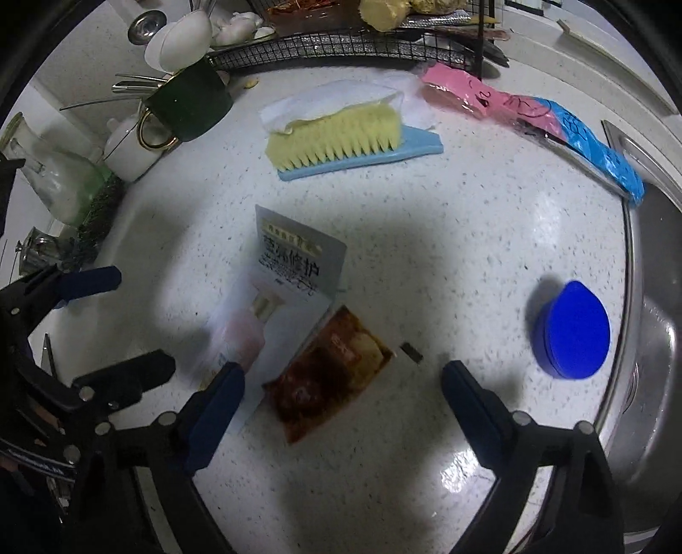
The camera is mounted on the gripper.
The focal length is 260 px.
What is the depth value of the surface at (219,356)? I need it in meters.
about 0.146 m

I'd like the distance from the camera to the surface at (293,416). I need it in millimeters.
about 125 mm

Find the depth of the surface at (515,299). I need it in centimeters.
about 11.6 cm

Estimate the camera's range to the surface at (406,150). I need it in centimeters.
about 15.3 cm

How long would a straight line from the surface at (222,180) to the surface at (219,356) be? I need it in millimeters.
about 151 mm

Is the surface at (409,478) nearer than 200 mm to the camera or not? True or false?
true

